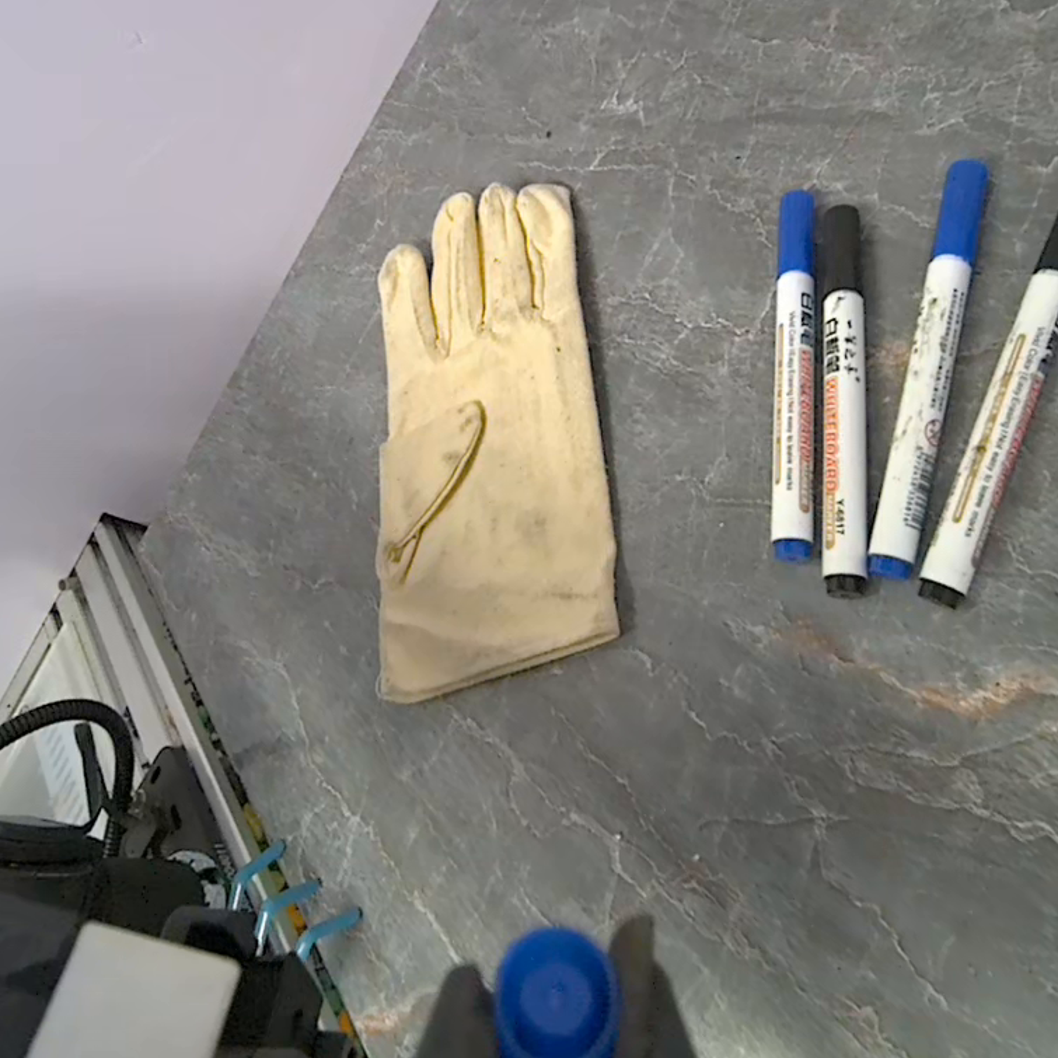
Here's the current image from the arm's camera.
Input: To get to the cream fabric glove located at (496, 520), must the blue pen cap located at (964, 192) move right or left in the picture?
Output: Left
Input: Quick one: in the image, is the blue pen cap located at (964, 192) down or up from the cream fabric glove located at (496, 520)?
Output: Up
